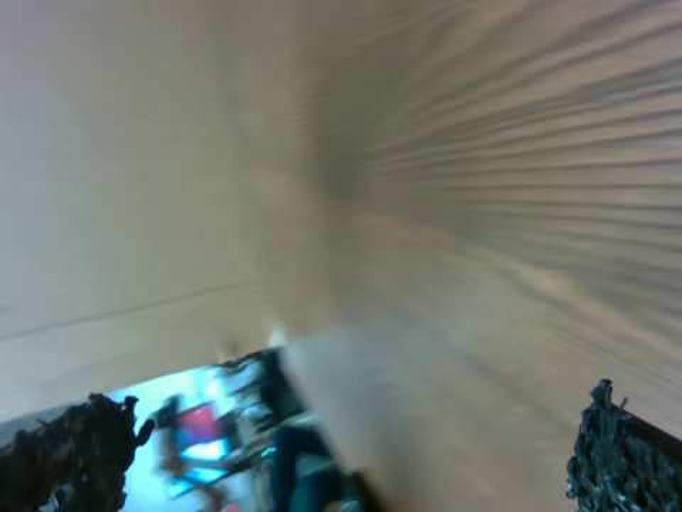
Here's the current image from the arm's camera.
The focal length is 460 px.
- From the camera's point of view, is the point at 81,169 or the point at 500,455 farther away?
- the point at 81,169
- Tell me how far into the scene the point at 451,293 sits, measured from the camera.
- approximately 0.28 meters
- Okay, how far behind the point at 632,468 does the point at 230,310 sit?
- approximately 0.82 meters
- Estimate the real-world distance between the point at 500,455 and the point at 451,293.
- approximately 0.10 meters
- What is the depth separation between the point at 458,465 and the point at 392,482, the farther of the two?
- approximately 0.13 meters
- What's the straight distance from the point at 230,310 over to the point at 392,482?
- approximately 0.54 meters
